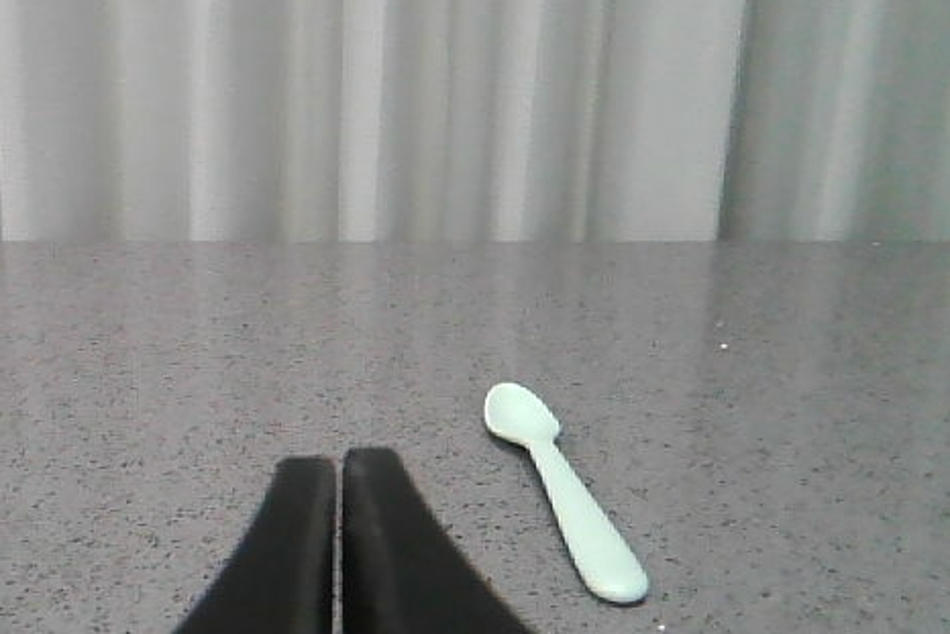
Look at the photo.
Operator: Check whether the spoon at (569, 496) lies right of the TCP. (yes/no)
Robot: yes
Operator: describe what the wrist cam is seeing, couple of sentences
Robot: A pale mint-green spoon lies on a grey speckled surface, to the right of the dark gripper fingers at the bottom of the frame. Behind the surface is a light grey backdrop with vertical folds, like a curtain. Nothing is held in the gripper.
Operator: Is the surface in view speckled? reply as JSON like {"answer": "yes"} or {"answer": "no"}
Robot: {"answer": "yes"}
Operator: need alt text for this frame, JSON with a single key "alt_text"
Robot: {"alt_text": "Pale mint-green spoon on a grey speckled countertop, with dark gripper fingers in the foreground and a light curtain-like backdrop behind"}
